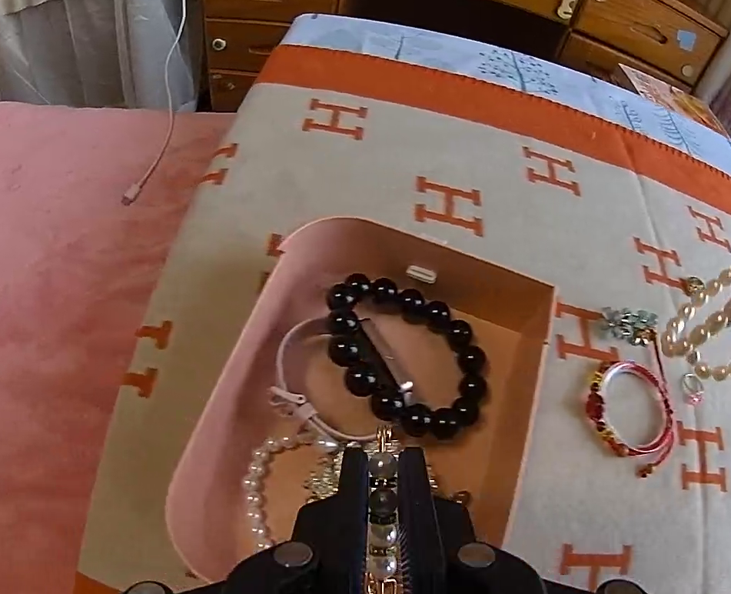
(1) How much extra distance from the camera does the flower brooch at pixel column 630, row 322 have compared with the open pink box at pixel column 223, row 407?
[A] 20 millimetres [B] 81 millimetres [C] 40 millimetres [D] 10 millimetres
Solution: B
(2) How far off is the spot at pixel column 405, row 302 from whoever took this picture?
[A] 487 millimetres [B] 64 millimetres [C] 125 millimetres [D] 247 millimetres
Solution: D
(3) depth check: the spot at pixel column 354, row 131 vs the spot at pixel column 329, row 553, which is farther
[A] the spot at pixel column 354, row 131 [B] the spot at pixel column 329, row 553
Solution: A
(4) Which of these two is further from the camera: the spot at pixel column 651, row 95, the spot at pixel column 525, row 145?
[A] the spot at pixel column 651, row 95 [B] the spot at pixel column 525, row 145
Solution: A
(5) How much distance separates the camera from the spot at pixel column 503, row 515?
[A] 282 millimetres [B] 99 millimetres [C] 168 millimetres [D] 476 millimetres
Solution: C
